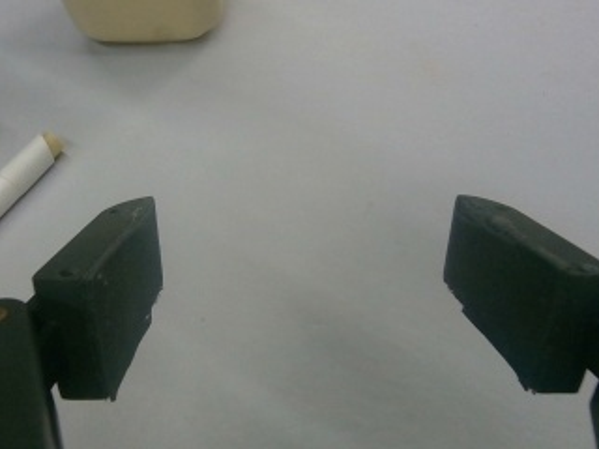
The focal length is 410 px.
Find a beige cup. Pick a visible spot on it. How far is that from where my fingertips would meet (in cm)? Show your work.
Where the fingertips would meet: at (306, 248), depth ~ 11.2 cm
Beige cup: at (116, 21), depth ~ 20.8 cm
Ahead = object depth - fingertip depth = 20.8 - 11.2 = 9.6 cm
Right of the fingertips ~ -9.0 cm
Down from the fingertips ~ -11.1 cm
Distance = sqrt(ahead**2 + right**2 + down**2) = sqrt(9.6**2 + (-9.0)**2 + (-11.1)**2) = 17.2 cm
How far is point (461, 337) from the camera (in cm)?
14.2
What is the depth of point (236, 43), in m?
0.23
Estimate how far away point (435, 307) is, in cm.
14.8
